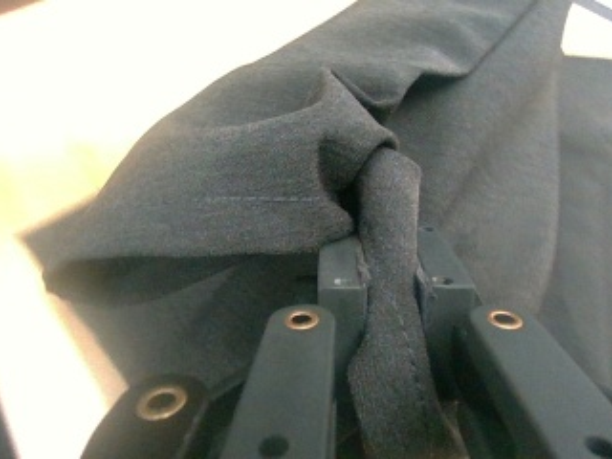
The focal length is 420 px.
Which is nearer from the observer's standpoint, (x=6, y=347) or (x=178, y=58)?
(x=6, y=347)

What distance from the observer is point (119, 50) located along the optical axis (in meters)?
0.390

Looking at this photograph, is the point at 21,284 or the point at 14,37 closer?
the point at 21,284

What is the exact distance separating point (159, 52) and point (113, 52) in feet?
0.132

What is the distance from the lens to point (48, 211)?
290mm

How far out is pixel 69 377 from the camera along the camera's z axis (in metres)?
0.227

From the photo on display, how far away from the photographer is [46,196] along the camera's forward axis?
0.297m

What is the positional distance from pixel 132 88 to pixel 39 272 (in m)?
0.175

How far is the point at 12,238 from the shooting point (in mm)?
278

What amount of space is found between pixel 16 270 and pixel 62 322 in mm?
50

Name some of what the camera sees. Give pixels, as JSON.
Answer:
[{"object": "cloth", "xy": [394, 278]}]

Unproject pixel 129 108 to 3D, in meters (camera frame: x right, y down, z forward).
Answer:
(-0.142, -0.098, 0.348)

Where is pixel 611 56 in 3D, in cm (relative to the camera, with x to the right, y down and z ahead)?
(29.8, -17.0, 38.0)

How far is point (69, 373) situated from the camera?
0.228 m

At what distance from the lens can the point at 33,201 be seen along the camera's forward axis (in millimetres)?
294

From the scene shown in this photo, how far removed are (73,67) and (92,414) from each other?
29.8cm

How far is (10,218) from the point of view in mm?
286

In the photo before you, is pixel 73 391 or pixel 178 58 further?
pixel 178 58
